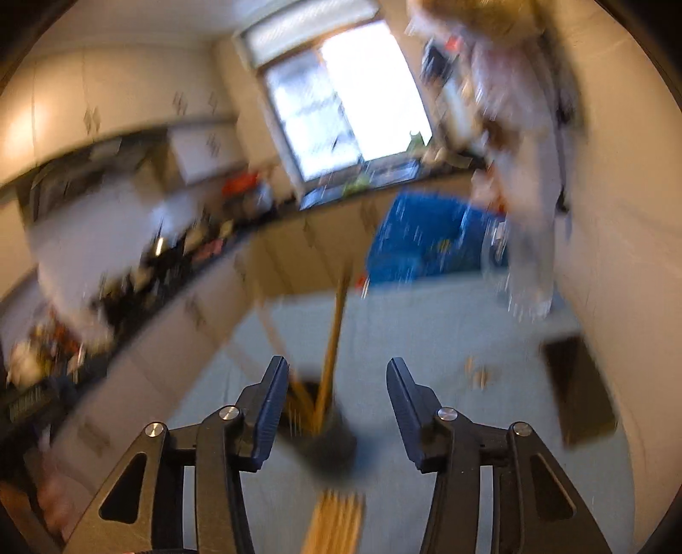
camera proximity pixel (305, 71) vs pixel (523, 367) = pixel (523, 367)
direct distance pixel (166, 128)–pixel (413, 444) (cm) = 190
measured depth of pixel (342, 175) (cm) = 191
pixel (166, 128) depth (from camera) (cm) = 115
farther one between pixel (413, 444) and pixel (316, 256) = pixel (316, 256)
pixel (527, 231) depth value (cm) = 27
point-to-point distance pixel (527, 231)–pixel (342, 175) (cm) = 185
